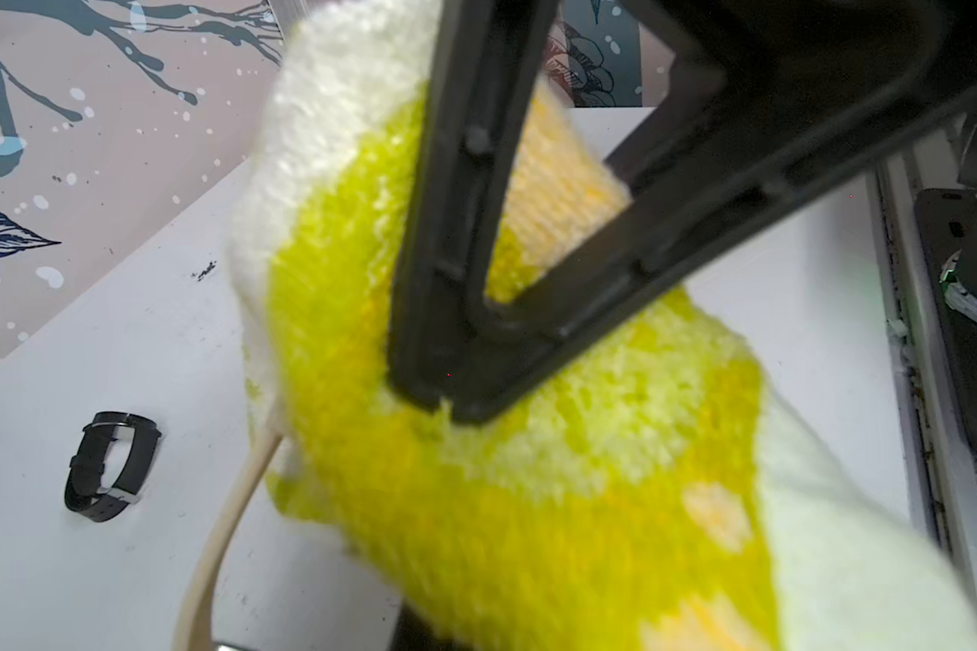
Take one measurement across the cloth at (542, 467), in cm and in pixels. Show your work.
Actual span ≈ 5.3 cm
Edge pixels: (402, 589), (715, 320)
Span in pixels = sqrt((715 - 402)^2 + (589 - 320)^2) = 413 px
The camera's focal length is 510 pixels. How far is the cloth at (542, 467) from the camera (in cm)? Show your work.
Distance from the camera = focal length * actual span / span in pixels = 510 * 5.3 / 413 = 6.5 cm
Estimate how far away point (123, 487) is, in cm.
33.0
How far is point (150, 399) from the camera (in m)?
0.408
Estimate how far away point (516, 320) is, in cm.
6.2
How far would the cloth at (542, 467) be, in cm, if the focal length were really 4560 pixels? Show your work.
Distance from the camera = focal length * actual span / span in pixels = 4560 * 5.3 / 413 = 58.5 cm
